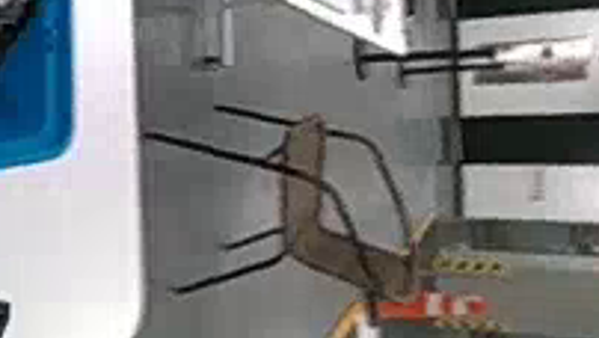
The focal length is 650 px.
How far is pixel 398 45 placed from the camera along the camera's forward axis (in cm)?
205.4

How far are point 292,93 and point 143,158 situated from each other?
4.710 feet

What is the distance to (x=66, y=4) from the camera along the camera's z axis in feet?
1.210

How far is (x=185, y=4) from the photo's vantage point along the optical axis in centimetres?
221.3

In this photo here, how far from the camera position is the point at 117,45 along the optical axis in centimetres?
54.8

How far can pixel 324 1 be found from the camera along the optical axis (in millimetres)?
1301

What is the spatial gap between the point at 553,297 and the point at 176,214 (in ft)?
21.827

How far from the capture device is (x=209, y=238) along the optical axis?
7.901 feet

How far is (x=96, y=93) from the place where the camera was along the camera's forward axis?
520mm

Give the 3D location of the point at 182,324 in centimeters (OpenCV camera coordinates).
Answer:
(-40.8, 53.4, 221.8)

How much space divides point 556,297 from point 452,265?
1.182m

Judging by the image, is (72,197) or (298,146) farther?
(298,146)

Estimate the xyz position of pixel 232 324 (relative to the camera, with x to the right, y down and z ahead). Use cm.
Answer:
(-27.6, 62.4, 261.3)

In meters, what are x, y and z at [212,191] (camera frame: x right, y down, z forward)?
(-0.336, 0.082, 2.423)

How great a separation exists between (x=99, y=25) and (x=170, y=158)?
1630 mm

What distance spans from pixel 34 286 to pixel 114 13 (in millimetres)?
239

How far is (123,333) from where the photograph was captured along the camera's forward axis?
55.6 cm

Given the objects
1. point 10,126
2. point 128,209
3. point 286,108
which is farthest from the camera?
point 286,108

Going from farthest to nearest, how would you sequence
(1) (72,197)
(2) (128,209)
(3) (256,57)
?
(3) (256,57) → (2) (128,209) → (1) (72,197)

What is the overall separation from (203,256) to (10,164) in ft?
6.765

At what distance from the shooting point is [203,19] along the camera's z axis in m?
2.333

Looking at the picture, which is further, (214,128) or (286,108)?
(286,108)

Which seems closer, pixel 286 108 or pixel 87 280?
pixel 87 280
